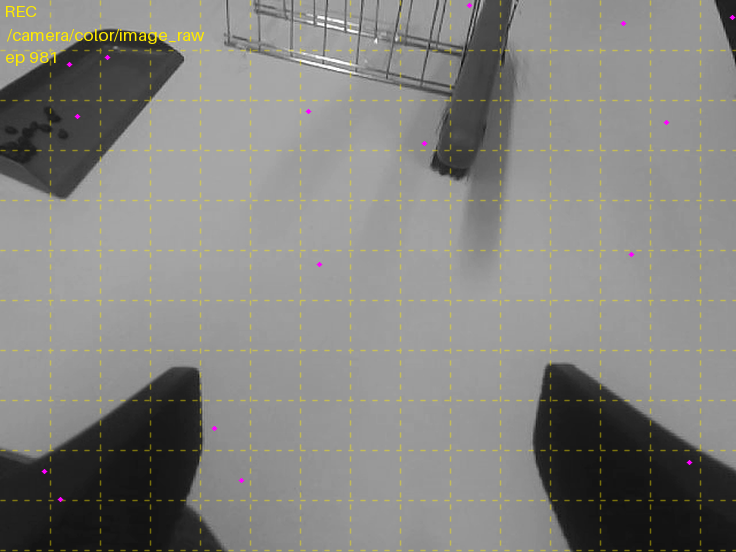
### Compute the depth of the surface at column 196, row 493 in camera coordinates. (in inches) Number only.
13.2

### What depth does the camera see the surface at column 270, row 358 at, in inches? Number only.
15.6

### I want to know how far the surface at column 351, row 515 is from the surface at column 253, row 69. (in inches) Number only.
18.0

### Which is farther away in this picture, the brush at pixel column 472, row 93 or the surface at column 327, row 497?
brush at pixel column 472, row 93

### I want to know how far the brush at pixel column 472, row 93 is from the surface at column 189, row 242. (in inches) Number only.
9.6

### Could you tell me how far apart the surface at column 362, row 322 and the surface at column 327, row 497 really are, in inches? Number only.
4.9

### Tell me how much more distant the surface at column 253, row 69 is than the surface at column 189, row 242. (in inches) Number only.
6.2

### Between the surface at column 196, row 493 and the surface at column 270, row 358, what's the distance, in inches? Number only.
3.8

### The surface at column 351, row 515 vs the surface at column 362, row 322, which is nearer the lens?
surface at column 351, row 515

